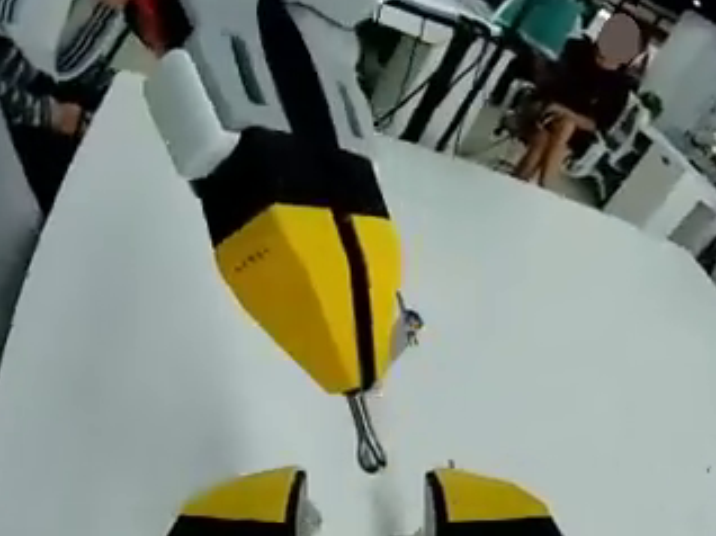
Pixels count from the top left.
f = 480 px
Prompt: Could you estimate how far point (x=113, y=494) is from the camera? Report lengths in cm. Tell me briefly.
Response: In this image, the depth of point (x=113, y=494) is roughly 18.0 centimetres.

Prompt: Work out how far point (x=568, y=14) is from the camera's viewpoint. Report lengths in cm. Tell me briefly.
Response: The depth of point (x=568, y=14) is 153.2 centimetres.

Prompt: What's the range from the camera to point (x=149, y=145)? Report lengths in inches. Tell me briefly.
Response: From where the picture was taken, point (x=149, y=145) is about 14.6 inches away.

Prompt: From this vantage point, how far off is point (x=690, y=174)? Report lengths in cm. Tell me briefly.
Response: Measured from the camera, point (x=690, y=174) is 285.5 centimetres away.

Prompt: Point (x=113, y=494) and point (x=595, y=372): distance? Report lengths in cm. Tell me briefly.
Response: Point (x=113, y=494) and point (x=595, y=372) are 41.6 centimetres apart.

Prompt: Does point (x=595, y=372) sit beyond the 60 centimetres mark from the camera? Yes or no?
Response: No.

